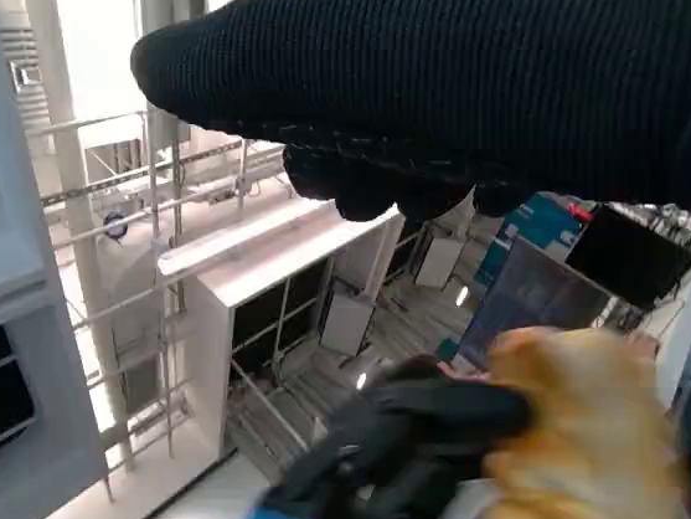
- glove pixel: (x=467, y=81)
- estimated 3D distance, the spot at (x=202, y=106) to the spot at (x=463, y=101): 4.3 cm
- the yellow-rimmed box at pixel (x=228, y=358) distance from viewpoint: No yellow-rimmed box visible
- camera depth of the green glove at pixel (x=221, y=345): Not in frame
